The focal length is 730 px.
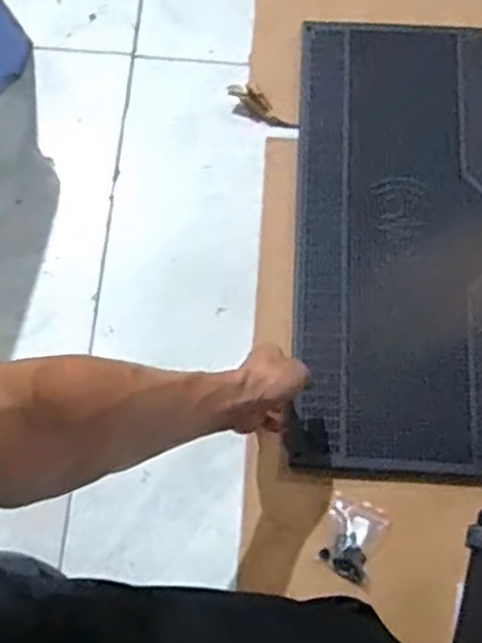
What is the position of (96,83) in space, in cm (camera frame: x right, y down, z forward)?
(-17.4, -28.5, 86.5)

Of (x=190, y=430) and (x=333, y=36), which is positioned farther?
(x=333, y=36)

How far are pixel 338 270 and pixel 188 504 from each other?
0.296 metres

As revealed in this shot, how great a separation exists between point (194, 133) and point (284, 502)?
433mm

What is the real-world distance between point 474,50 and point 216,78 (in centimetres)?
30.3

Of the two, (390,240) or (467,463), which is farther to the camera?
(390,240)

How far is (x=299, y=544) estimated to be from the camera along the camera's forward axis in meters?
0.720

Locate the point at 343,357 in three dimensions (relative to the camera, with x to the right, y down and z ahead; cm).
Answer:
(10.6, 3.9, 76.4)

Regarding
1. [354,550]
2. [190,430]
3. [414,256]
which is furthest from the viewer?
[414,256]

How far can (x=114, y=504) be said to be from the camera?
2.385 ft

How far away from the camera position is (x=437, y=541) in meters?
0.707

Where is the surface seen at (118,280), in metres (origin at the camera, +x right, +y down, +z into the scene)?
(-0.139, -0.046, 0.808)

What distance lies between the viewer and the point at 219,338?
30.88 inches

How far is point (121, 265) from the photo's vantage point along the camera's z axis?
0.813m

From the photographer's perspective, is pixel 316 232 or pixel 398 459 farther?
pixel 316 232

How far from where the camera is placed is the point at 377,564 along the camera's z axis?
715 millimetres

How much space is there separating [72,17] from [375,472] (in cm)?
64.1

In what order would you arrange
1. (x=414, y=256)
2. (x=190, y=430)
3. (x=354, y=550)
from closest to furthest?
(x=190, y=430) → (x=354, y=550) → (x=414, y=256)

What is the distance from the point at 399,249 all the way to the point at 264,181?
0.172 metres

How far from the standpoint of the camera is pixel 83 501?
2.372 feet

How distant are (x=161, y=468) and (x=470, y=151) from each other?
49.2cm

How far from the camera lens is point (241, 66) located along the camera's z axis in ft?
2.867

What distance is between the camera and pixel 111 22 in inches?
35.03
